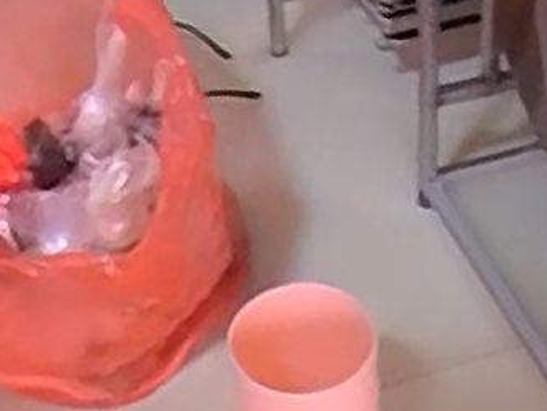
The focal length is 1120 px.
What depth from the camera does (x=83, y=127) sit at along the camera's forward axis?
656mm

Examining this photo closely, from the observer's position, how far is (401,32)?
2.564 ft

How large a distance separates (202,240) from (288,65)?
0.313 metres

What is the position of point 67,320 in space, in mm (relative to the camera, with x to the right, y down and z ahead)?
(-106, 59, 590)

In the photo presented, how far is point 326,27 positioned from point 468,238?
24.3 centimetres

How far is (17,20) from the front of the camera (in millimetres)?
674

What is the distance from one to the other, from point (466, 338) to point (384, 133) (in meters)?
0.215

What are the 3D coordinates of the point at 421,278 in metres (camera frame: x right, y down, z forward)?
(0.092, 0.045, 0.700)

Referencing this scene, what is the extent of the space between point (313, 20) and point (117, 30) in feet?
0.702

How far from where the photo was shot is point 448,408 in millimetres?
612

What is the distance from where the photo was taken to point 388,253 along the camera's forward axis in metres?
0.724

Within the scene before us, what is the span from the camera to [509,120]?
0.786 m

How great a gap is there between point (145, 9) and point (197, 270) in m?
0.182

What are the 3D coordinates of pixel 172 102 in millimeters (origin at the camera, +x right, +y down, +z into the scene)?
(-55, -56, 611)

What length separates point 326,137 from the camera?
0.832 meters

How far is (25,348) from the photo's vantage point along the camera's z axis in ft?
1.933

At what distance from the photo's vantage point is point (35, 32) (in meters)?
0.695
